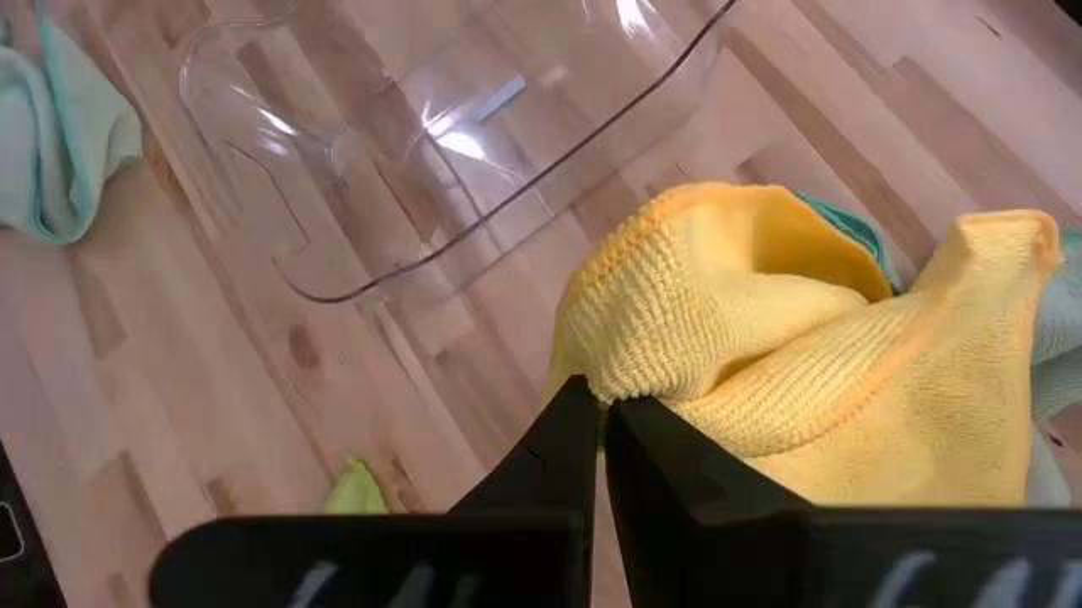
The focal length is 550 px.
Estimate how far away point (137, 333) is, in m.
0.40
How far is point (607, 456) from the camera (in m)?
0.09
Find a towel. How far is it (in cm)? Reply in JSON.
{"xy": [70, 120], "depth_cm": 38.7}
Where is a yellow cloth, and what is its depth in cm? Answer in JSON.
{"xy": [734, 318], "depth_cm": 11.5}
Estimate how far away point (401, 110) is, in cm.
37.3
